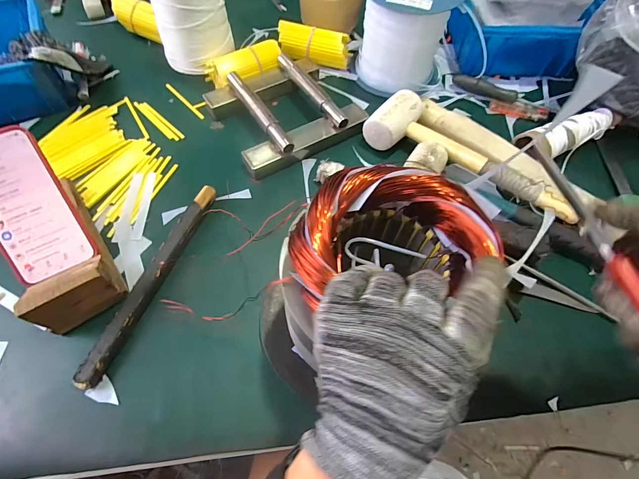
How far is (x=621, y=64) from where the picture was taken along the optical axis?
0.474 m

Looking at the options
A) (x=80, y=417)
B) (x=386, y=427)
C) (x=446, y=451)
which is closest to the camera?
(x=386, y=427)

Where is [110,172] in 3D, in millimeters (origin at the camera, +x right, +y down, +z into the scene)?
(-298, -95, 468)

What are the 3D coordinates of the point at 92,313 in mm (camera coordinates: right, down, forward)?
(-254, 84, 366)

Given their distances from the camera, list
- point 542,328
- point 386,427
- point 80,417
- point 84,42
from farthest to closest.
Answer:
point 84,42, point 542,328, point 80,417, point 386,427

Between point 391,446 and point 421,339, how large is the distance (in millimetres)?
56

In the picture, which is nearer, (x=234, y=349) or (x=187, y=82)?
(x=234, y=349)

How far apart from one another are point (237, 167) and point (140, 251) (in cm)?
17.6

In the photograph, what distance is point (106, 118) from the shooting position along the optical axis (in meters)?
0.516

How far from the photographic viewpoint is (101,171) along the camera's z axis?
18.42 inches

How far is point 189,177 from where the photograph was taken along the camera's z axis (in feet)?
1.557

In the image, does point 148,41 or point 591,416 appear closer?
point 148,41

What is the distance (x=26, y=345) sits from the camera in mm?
351

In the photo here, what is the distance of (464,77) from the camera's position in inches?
22.65

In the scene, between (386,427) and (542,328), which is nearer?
(386,427)

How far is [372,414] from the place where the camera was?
17.1cm

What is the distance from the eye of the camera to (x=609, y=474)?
88.0cm

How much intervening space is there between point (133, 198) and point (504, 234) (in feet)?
1.570

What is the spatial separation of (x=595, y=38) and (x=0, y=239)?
2.480 ft

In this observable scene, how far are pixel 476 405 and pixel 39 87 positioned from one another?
2.400 ft

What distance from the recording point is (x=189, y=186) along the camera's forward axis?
469mm

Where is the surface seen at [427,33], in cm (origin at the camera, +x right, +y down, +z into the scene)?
(16.4, -31.5, 53.2)
